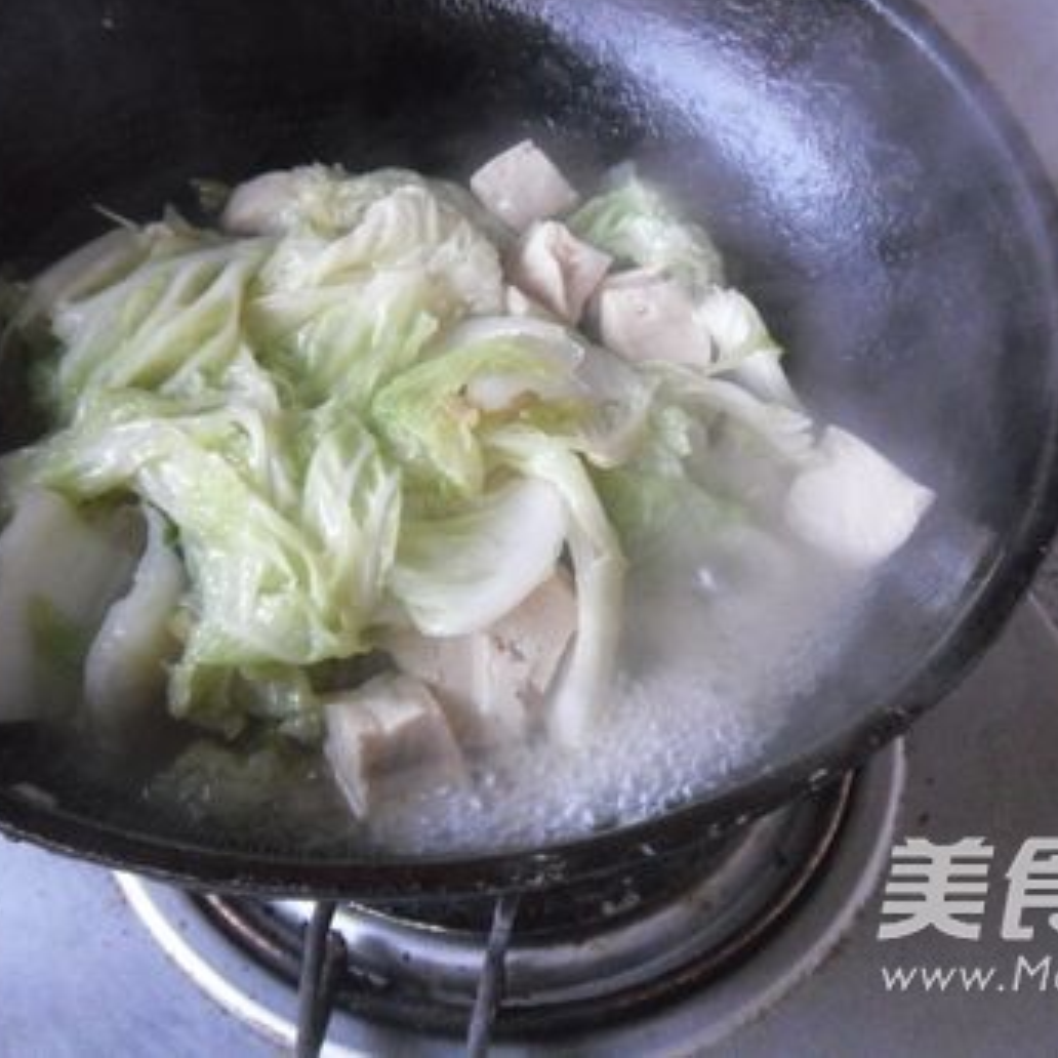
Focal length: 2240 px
Is it the stove burner seen at (558, 942) or the wok rim that's farther from the camera?
A) the stove burner
B) the wok rim
Answer:
A)
